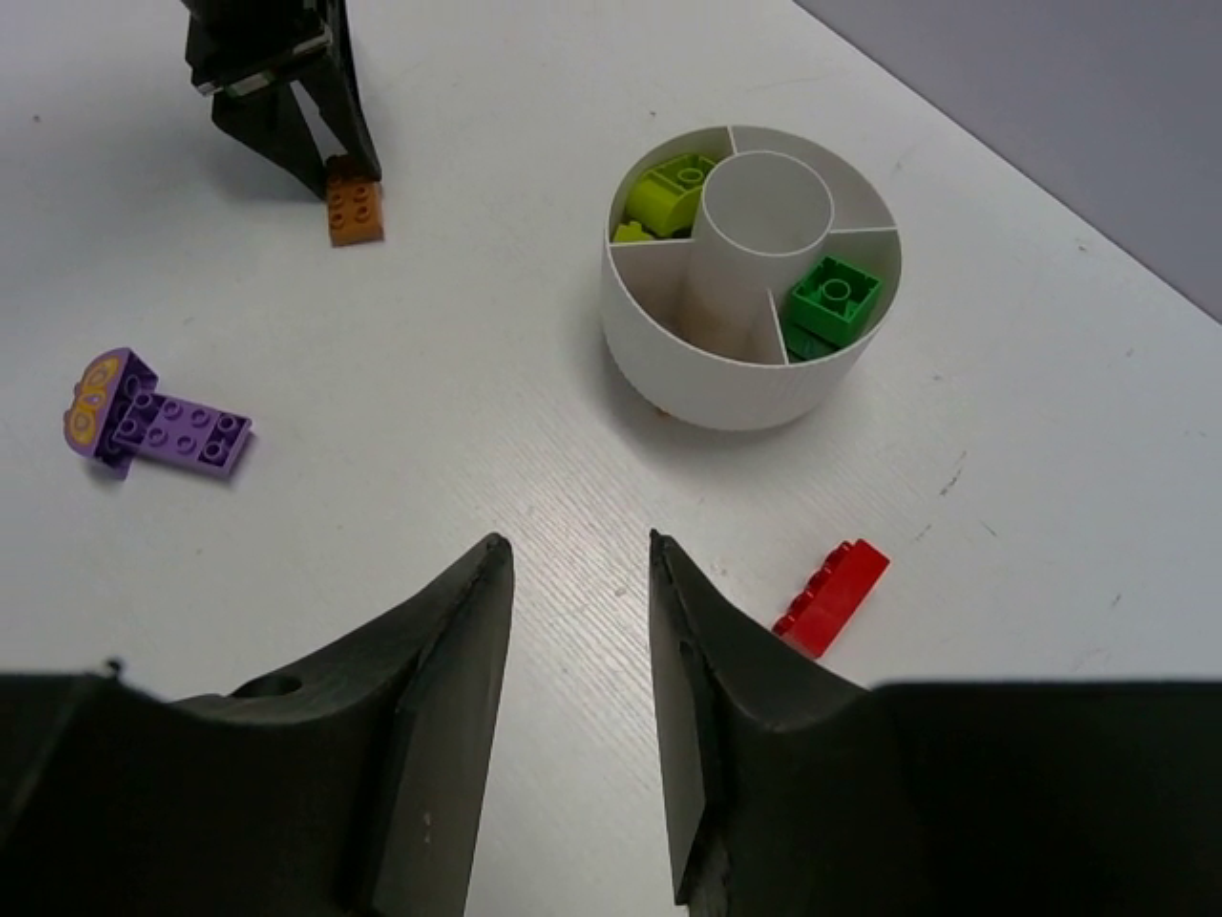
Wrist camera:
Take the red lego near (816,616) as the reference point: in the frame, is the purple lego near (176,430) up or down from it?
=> Up.
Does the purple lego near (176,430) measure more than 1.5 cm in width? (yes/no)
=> Yes.
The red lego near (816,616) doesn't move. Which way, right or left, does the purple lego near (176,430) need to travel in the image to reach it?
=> Right.
